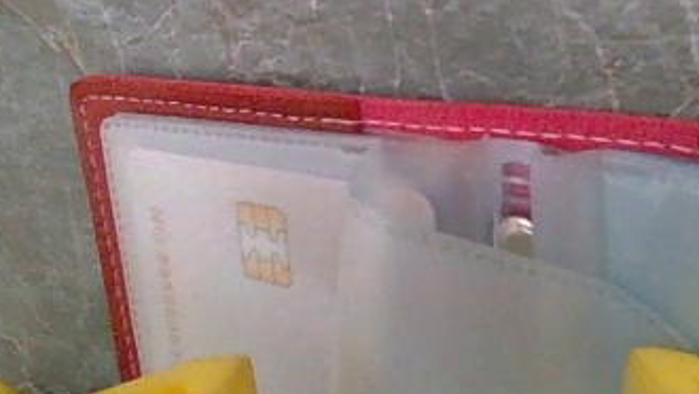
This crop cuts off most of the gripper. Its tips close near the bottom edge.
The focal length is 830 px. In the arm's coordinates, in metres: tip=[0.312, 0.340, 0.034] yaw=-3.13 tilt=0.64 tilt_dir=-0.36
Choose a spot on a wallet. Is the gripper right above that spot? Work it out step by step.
Wallet: pixel (437, 278)
Spot straight below the gripper: (450, 376)
Offset right in the picture: about -0.002 m
Offset up in the picture: about 0.012 m
Picture right, in the arm's axes = (cos(yaw), sin(yaw)) = (cos(-3.13), sin(-3.13)) = (-1.000, -0.012)
Picture up, in the arm's axes = (-sin(yaw), cos(yaw)) = (0.012, -1.000)
Move = offset right * picture right + offset up * picture up = -0.002 * (-1.000, -0.012) + 0.012 * (0.012, -1.000) = (0.002, -0.012) m
Goal = tip + move = (0.312, 0.340) + (0.002, -0.012) = (0.314, 0.328) m
Length of the move = sqrt(0.002^2 + (-0.012)^2) = 0.012 m
Lined up (within 0.02 m)? 0.012 < 0.02, so yes
